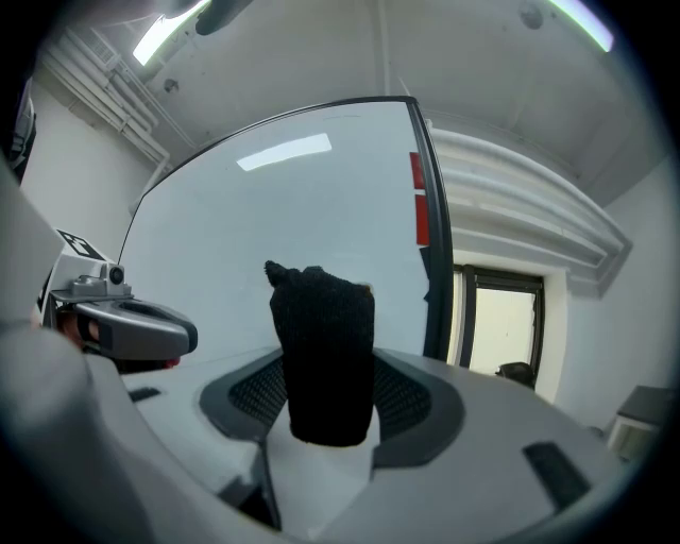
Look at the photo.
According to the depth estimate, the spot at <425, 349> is 12 cm from the camera.
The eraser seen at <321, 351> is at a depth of 8 cm.
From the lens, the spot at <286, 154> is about 22 cm away.
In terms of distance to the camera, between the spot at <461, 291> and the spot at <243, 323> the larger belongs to the spot at <461, 291>.
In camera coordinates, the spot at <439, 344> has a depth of 12 cm.
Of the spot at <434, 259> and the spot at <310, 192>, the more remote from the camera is the spot at <310, 192>.
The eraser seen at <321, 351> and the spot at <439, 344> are 10 cm apart.
